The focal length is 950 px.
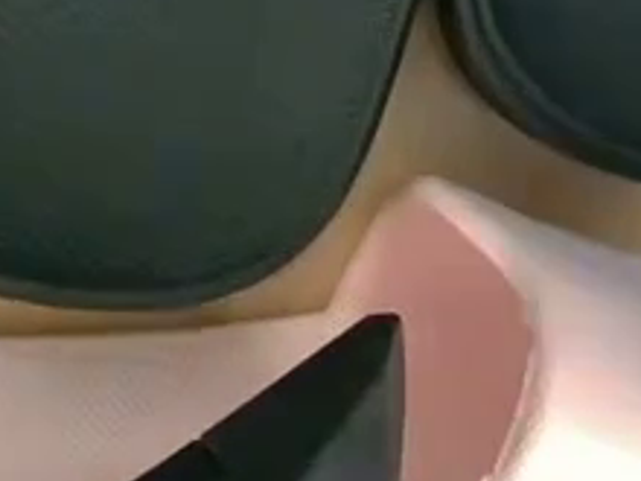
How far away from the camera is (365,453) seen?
8.5 centimetres

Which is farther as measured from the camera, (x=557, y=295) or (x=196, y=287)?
(x=196, y=287)

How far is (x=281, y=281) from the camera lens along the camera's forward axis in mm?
181

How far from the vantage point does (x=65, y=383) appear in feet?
0.539

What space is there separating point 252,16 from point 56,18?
0.085 feet

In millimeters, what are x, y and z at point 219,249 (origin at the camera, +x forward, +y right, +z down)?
(154, -15, 1)

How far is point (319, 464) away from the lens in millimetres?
73

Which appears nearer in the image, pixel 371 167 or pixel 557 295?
pixel 557 295

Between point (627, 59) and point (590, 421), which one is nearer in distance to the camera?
point (590, 421)

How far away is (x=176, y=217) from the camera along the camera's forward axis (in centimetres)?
15.1

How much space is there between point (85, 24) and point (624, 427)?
0.298 ft

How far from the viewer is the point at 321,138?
0.151 meters

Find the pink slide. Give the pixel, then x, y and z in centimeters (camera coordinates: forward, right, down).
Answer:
(587, 371), at (10.5, 3.0, 1.5)

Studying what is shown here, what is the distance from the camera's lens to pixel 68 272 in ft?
0.498

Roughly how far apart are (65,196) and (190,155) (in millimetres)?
18

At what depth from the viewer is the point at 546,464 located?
0.325 feet

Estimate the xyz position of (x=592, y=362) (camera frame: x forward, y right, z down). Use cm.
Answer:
(10.7, 3.1, 1.4)
